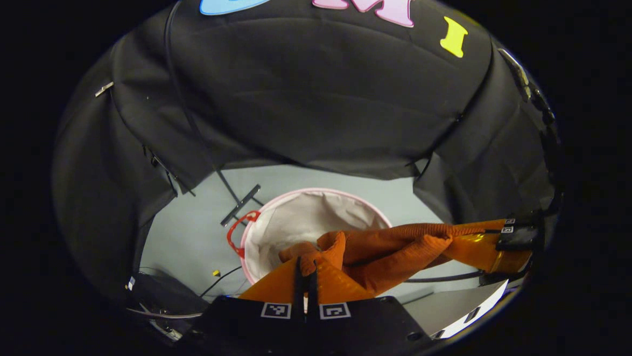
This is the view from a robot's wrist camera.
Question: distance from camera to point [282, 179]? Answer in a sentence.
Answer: The depth is 41.5 inches.

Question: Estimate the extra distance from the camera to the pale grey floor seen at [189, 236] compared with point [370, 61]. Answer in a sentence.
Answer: The gap is 14.3 inches.

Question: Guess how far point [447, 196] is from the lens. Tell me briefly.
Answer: Close to 35.5 inches.

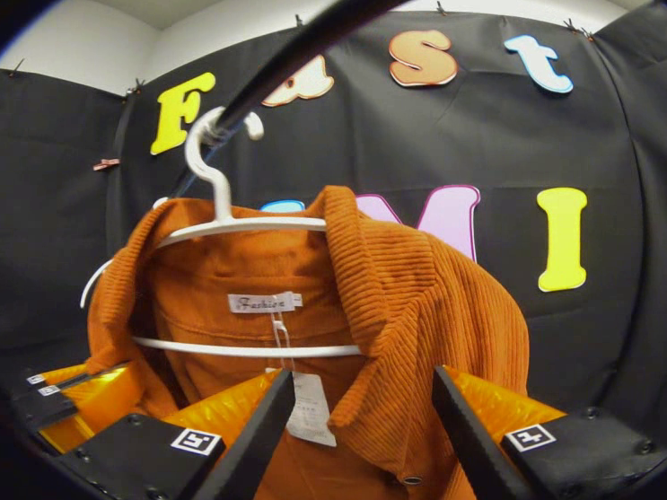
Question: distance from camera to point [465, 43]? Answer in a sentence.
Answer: The depth is 23.6 inches.

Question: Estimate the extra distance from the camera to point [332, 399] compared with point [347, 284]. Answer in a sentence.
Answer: The gap is 1.5 inches.

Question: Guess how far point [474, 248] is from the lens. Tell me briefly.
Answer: Close to 24.4 inches.

